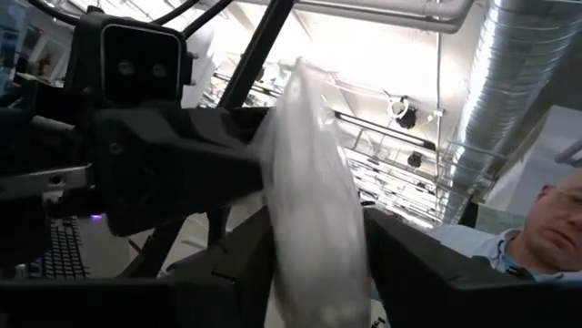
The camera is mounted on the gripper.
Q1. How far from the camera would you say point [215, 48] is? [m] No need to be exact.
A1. 4.2 metres

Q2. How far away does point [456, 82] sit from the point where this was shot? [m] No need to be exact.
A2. 3.3 metres

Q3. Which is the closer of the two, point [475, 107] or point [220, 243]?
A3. Point [220, 243]

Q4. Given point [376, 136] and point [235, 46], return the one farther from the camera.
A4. Point [376, 136]

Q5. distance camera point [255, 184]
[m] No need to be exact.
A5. 0.1 metres

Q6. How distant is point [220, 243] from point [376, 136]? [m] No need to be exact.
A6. 5.1 metres

